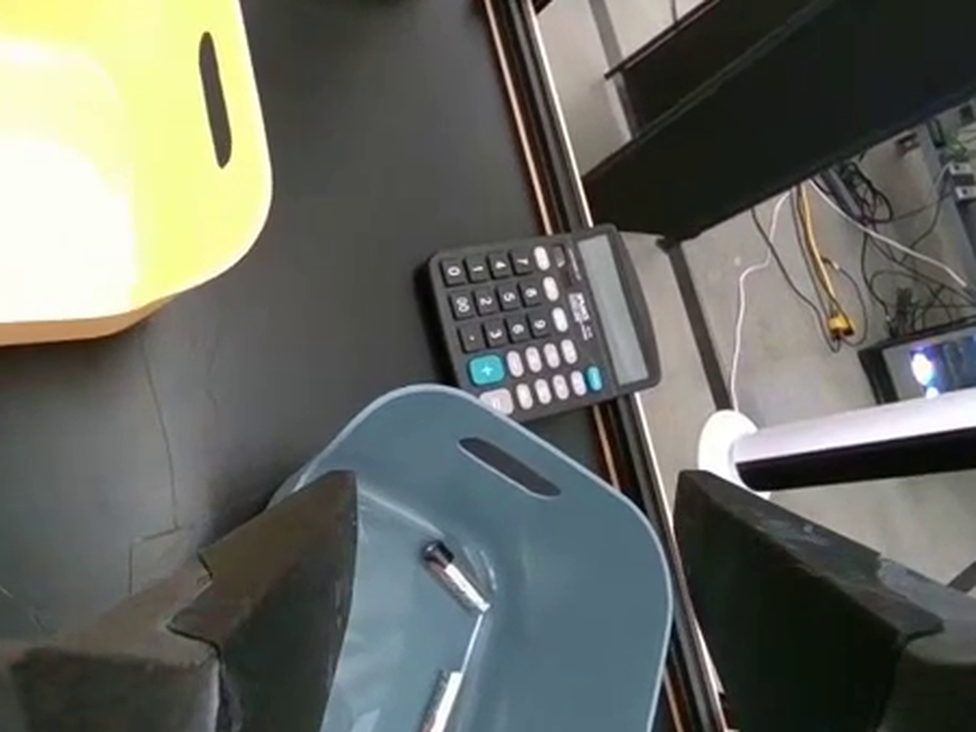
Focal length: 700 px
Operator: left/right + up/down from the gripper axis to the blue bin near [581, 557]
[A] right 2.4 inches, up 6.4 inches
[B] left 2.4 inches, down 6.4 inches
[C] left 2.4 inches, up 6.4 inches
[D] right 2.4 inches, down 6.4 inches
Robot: [D] right 2.4 inches, down 6.4 inches
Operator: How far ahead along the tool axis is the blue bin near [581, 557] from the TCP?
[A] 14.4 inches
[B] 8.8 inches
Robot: [B] 8.8 inches
